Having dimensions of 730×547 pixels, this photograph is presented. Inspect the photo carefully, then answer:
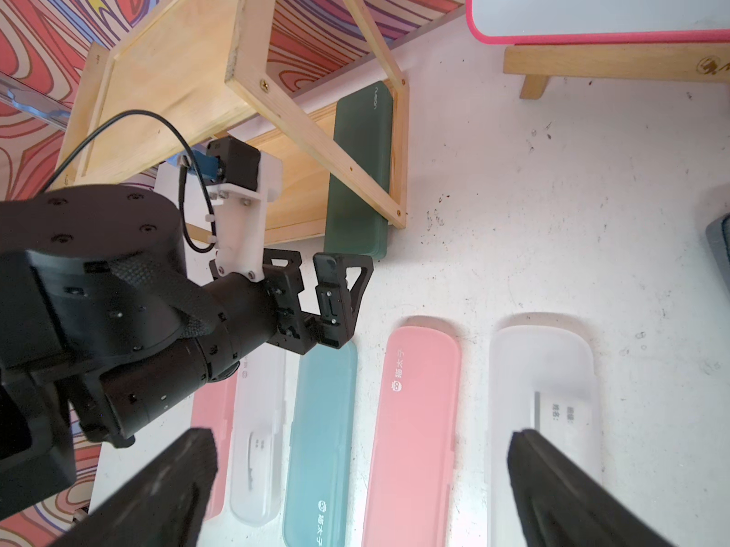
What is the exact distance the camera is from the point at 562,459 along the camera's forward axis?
0.07 metres

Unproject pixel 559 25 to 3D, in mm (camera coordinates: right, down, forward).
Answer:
(160, -191, 251)

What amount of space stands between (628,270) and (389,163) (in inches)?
9.47

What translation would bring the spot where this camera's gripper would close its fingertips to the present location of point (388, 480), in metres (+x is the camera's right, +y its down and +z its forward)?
(0.021, 0.133, 0.195)

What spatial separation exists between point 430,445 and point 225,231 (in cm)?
24.4

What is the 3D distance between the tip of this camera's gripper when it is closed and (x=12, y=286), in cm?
14.6

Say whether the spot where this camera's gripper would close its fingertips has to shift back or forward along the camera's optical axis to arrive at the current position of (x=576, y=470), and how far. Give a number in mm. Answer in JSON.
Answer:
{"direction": "back", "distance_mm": 29}

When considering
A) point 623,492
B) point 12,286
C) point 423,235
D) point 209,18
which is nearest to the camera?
point 12,286

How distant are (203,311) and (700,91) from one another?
15.65 inches

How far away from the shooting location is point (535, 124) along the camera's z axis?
12.08 inches

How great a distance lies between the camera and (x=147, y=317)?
150 mm

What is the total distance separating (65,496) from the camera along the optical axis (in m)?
0.60

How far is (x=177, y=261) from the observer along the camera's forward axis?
15.3 centimetres

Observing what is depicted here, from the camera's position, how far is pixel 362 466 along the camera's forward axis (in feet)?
1.07

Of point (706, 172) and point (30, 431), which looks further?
point (706, 172)

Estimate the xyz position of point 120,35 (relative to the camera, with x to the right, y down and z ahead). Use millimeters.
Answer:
(-393, -357, 493)

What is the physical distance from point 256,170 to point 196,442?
18.4 cm

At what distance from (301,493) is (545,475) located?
343 mm

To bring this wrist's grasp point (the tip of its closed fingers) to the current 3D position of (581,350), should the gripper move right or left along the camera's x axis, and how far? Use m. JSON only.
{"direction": "right", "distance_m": 0.169}

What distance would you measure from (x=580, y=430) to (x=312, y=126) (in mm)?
288

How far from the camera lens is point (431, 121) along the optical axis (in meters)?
0.37

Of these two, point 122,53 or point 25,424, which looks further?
point 122,53

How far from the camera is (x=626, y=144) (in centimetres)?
26.2

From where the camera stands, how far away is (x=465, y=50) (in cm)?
36.9

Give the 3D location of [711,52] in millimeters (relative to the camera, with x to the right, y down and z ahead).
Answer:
(226, -135, 199)

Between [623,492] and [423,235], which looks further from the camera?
[423,235]

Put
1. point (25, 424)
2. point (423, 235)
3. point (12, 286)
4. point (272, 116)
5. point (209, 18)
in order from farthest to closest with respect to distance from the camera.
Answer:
point (423, 235), point (209, 18), point (272, 116), point (25, 424), point (12, 286)
